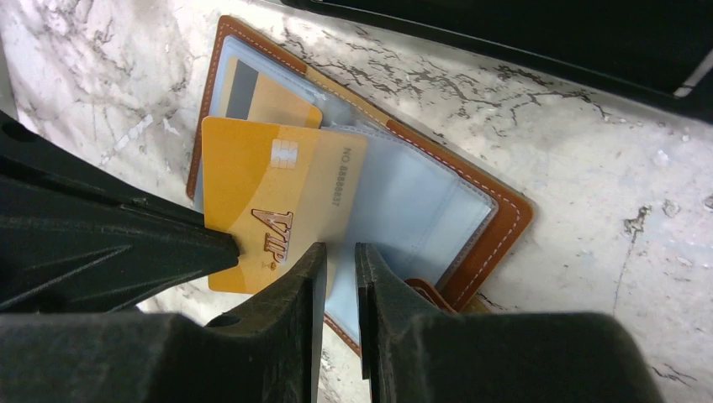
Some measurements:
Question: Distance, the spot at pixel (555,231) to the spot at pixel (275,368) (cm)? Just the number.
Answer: 10

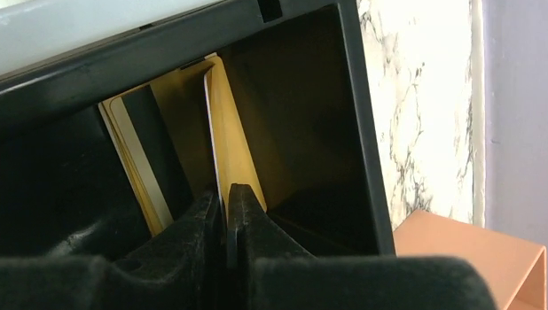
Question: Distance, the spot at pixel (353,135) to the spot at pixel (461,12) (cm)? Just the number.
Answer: 26

